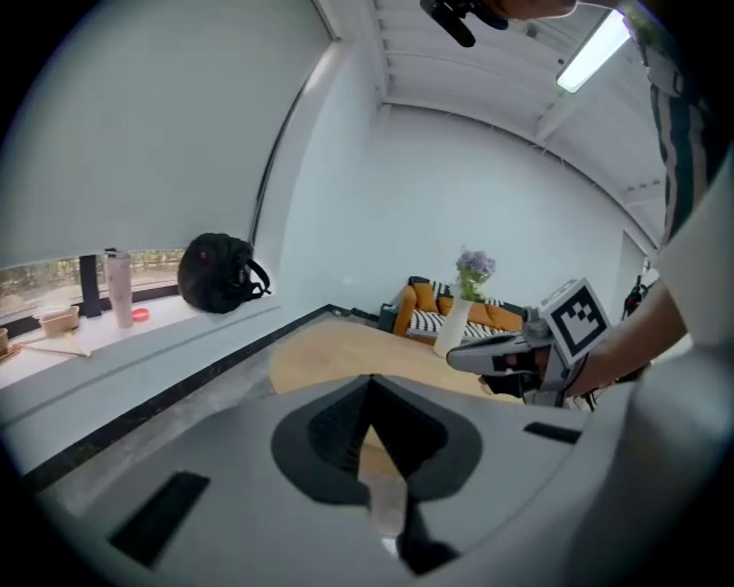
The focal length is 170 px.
Find the distance between the spot at pixel (281, 359) and the spot at pixel (239, 182).
[a] 183.9 cm [b] 99.8 cm
-> [b]
Tell me how far into the scene the spot at pixel (478, 283) sits, measured from the camera.
[a] 14.8 cm [b] 54.6 cm [c] 28.4 cm [d] 105.1 cm
-> [b]
The spot at pixel (506, 249) vs the spot at pixel (299, 190): is the first one farther from the camera?
[a] No [b] Yes
-> [b]
Which object has the greater depth, the spot at pixel (281, 359) or the spot at pixel (430, 137)?
[a] the spot at pixel (430, 137) [b] the spot at pixel (281, 359)
-> [a]
By how much does the camera's distance to the spot at pixel (465, 159) exceed its distance to the spot at pixel (239, 182)?
[a] 54.2 cm [b] 76.6 cm
-> [b]
